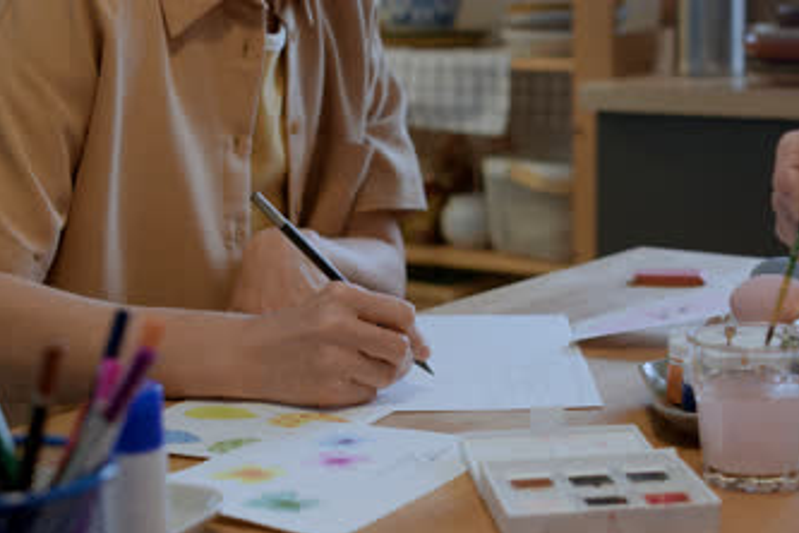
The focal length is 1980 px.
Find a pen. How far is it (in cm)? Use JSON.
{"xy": [308, 248], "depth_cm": 132.3}
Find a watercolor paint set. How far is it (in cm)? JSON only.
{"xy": [591, 493], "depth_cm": 105.0}
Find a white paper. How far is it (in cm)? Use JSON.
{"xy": [329, 478], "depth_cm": 112.3}
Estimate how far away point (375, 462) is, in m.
1.153
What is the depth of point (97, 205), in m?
1.410
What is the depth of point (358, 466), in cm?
114.4
